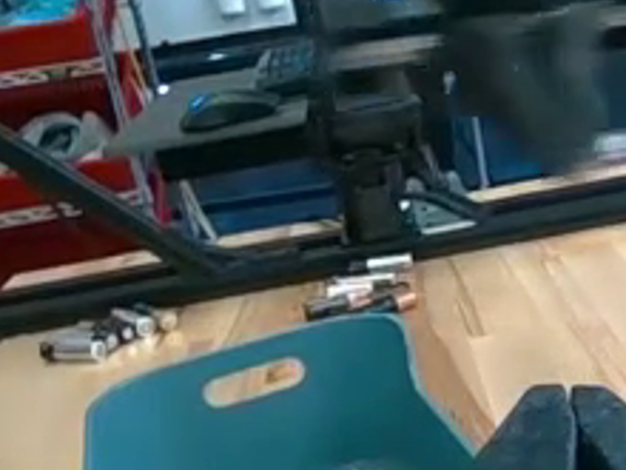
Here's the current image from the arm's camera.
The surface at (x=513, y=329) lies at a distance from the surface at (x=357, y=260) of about 203 millimeters.
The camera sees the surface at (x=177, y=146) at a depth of 1199 millimeters.
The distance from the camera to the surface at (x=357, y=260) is 764 millimeters.
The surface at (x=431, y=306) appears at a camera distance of 658 millimeters.
